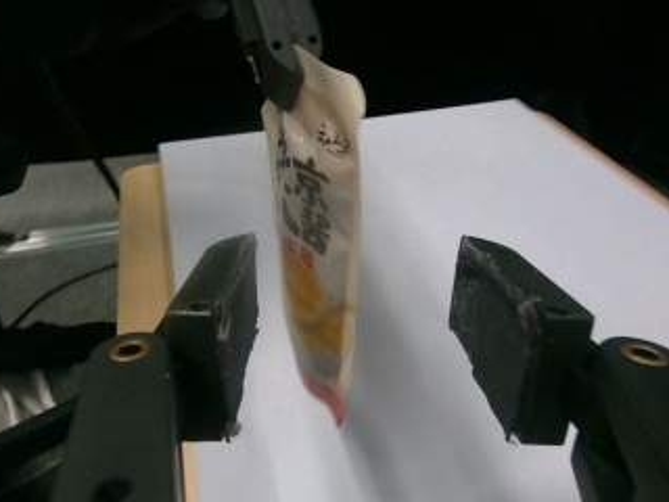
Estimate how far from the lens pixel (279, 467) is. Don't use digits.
twenty-eight centimetres

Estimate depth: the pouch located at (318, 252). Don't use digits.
sixteen centimetres

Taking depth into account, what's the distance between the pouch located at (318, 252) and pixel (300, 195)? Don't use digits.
two centimetres

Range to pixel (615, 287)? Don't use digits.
forty centimetres

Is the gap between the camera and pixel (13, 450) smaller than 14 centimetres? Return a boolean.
true

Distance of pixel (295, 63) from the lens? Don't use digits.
fourteen centimetres

